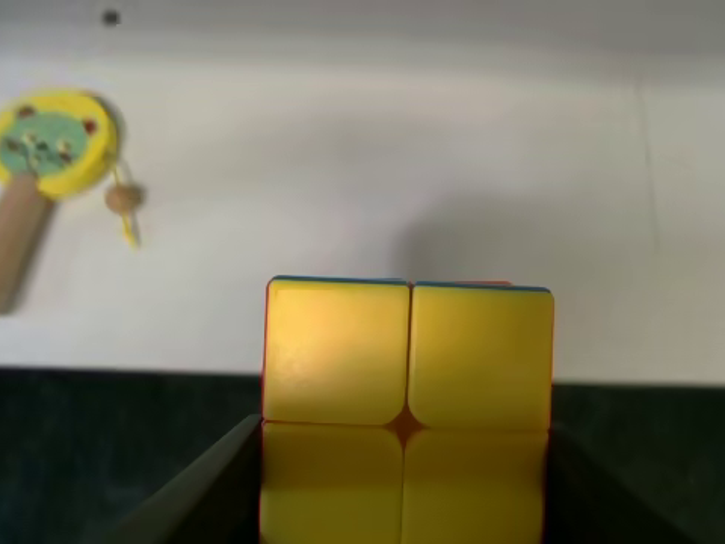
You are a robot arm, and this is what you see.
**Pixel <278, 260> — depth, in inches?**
Pixel <278, 260> sits about 8.5 inches away.

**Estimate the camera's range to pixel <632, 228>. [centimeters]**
I'd estimate 21.6 centimeters.

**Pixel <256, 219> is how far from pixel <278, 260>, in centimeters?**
About 2.2 centimeters, straight-line.

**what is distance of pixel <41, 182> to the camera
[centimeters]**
Close to 21.7 centimeters.

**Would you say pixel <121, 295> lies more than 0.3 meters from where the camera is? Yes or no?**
no

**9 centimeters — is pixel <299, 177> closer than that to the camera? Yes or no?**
no

